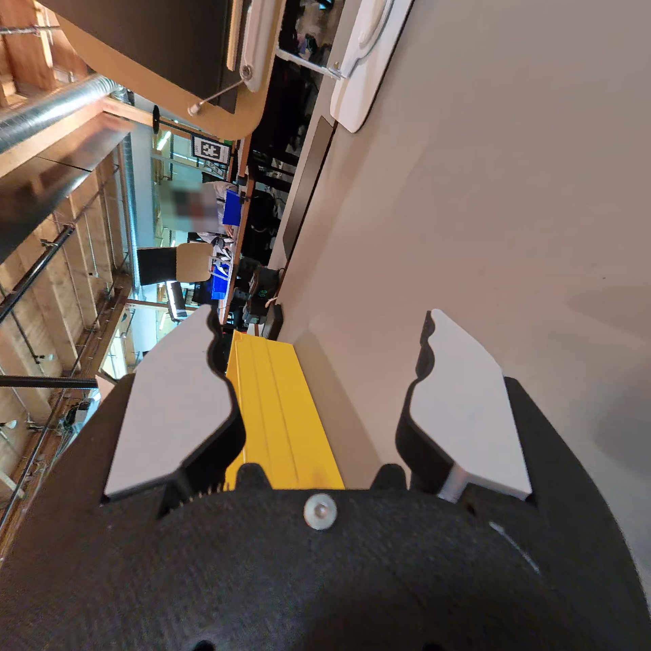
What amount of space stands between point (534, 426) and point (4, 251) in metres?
3.482

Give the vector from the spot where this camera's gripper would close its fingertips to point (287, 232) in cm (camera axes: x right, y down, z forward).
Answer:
(-8.4, -20.1, 47.2)

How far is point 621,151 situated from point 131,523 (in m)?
0.209

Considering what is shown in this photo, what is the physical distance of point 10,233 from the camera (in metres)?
2.346

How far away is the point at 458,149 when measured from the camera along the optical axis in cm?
19.8

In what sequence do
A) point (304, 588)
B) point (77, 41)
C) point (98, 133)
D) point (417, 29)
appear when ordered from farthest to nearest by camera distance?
point (98, 133), point (77, 41), point (417, 29), point (304, 588)

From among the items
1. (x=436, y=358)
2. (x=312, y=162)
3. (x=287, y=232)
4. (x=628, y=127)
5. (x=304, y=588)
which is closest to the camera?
(x=304, y=588)

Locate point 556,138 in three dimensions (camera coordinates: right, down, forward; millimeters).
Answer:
(119, -96, 140)

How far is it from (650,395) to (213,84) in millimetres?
413

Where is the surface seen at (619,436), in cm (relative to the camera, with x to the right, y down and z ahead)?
(11.6, 4.4, 10.8)

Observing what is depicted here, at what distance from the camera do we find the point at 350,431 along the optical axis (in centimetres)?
28.6

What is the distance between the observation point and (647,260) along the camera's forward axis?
0.349 ft

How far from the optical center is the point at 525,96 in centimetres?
15.8

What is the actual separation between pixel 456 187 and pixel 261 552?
0.228 metres

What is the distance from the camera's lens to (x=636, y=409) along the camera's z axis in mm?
104

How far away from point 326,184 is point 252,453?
0.393 meters

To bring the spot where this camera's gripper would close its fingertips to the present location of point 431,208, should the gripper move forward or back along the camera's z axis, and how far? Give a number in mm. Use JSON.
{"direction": "forward", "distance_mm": 72}

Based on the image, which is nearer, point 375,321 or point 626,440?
point 626,440

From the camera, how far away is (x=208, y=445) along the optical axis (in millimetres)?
65

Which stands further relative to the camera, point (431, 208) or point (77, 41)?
point (77, 41)

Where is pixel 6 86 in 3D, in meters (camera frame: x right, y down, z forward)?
(-3.980, -2.977, 3.409)

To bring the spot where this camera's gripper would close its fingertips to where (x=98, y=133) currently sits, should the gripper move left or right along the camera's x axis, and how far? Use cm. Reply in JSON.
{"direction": "left", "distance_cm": 354.2}

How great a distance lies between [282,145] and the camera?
6.408 ft

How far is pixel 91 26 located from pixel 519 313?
478 mm

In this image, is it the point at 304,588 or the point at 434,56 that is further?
the point at 434,56

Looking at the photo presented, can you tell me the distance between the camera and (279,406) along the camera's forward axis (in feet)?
1.120

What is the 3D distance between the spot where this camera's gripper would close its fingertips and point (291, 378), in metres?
0.275
